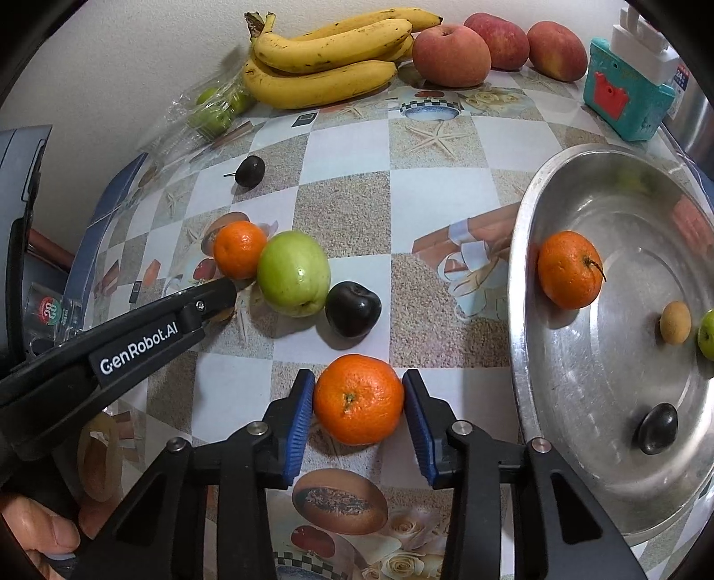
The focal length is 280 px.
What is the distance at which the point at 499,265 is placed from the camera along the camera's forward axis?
0.127 m

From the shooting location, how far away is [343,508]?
113 mm

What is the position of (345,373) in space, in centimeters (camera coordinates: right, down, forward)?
(-0.4, 2.6, 10.4)

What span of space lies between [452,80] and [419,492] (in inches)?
11.48

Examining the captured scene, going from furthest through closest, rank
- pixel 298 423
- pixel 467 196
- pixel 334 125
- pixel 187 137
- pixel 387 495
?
pixel 187 137, pixel 334 125, pixel 467 196, pixel 387 495, pixel 298 423

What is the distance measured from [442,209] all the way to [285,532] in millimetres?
207

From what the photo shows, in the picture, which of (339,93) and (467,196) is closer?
(467,196)

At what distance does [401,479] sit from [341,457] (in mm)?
32

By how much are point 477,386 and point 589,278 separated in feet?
0.238

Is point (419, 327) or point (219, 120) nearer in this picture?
point (419, 327)

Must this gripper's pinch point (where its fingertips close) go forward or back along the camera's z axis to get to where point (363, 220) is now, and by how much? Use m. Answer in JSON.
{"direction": "forward", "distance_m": 0.027}

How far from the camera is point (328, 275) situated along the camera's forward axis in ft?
0.432

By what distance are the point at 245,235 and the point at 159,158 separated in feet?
1.098

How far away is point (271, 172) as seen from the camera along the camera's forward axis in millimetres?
193

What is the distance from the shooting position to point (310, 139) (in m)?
0.191

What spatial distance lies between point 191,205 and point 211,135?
4.53 inches

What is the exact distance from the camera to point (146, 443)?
160mm

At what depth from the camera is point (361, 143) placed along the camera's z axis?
17.4 centimetres

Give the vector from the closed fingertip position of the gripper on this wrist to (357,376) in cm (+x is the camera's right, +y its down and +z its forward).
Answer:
(0.0, -1.0, -2.7)

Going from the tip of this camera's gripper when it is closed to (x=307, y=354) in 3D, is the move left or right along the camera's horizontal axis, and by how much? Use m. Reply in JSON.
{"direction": "left", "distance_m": 0.027}

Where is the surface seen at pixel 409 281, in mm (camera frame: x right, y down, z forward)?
(28, -13, 138)

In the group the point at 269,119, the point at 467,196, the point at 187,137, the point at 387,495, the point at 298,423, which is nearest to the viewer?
the point at 298,423

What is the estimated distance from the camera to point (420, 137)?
16.3cm

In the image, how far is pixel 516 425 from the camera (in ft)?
0.340

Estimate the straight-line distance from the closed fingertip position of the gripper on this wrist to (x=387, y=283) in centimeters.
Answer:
5.3

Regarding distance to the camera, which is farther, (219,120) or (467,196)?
(219,120)

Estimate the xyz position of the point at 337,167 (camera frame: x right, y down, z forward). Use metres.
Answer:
(-0.013, -0.097, 0.173)
